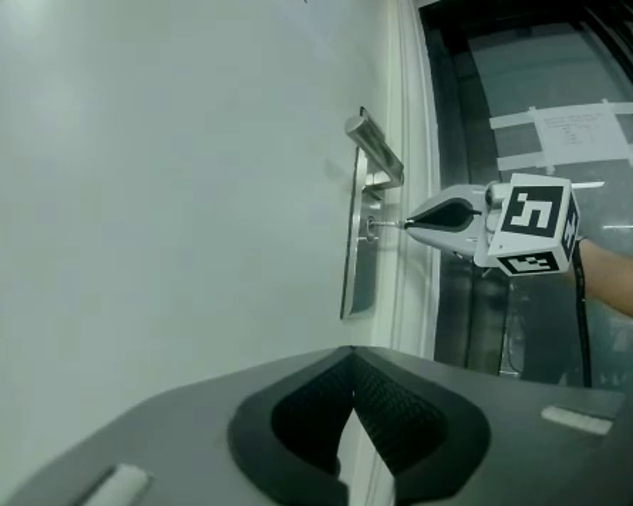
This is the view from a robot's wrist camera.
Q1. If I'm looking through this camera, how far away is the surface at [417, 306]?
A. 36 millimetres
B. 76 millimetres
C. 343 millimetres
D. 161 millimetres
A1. C

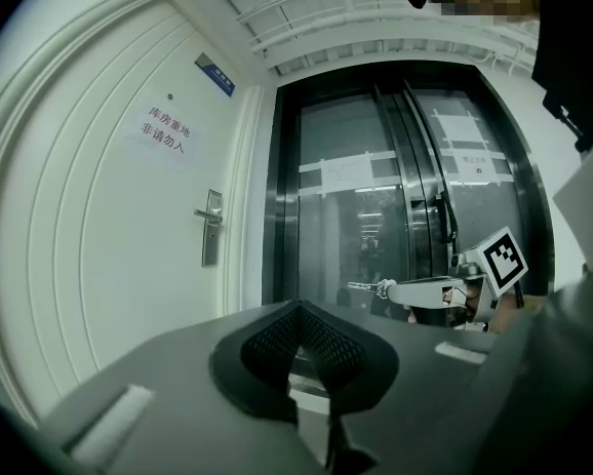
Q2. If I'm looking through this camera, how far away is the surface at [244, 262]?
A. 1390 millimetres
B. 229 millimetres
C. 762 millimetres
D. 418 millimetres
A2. C

